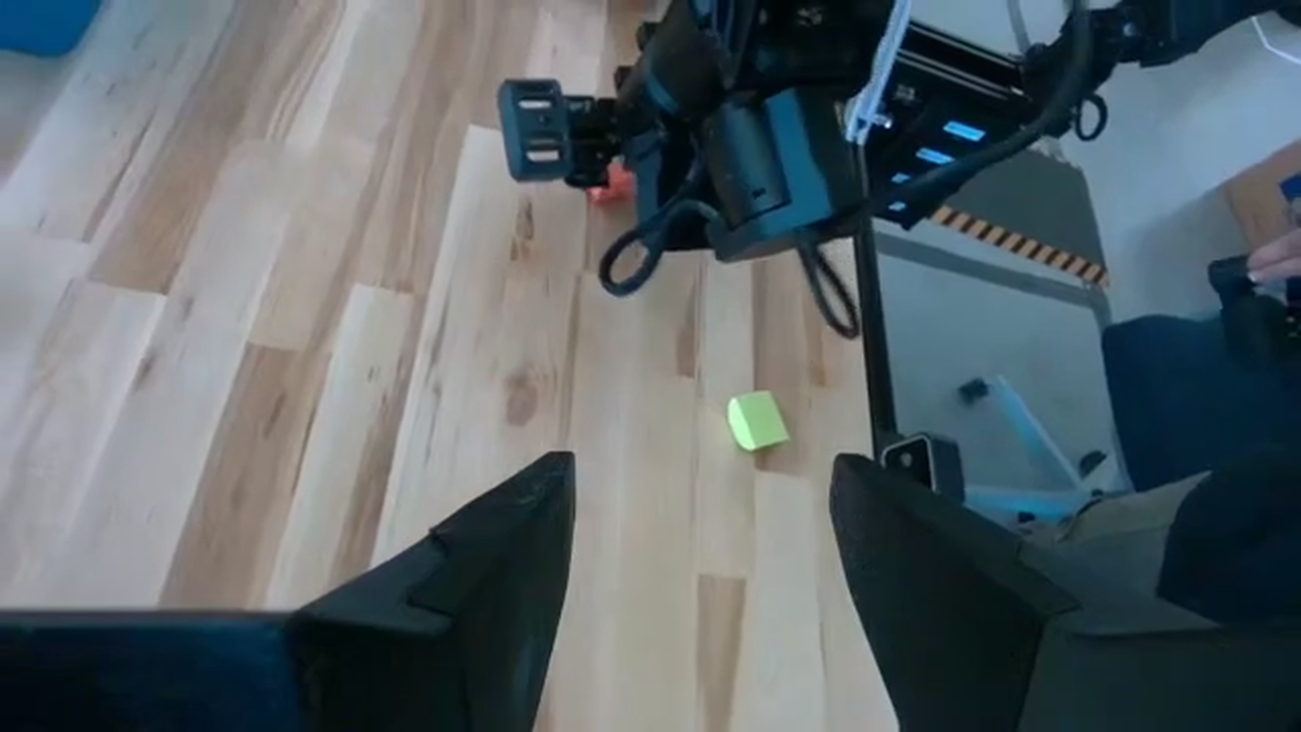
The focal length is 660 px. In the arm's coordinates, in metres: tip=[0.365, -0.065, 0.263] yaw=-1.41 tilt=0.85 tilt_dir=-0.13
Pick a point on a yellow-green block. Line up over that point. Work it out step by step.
Yellow-green block: at (757, 423)
Going straight down, the gripper lands at: (509, 629)
Error right in the picture ≈ 0.142 m
Error up in the picture ≈ 0.127 m
Picture right, in the arm's axes = (cos(yaw), sin(yaw)) = (cos(-1.41), sin(-1.41)) = (0.160, -0.987)
Picture up, in the arm's axes = (-sin(yaw), cos(yaw)) = (0.987, 0.160)
Move = error right × picture right + error up × picture up = 0.142 × (0.160, -0.987) + 0.127 × (0.987, 0.160) = (0.148, -0.120) m
New position = tip + move = (0.365, -0.065) + (0.148, -0.120) = (0.513, -0.185) m
Length of the move = √(0.148² + (-0.120)²) = 0.191 m
Lined up before moving (within 0.02 m)? 0.191 ≥ 0.02, so no
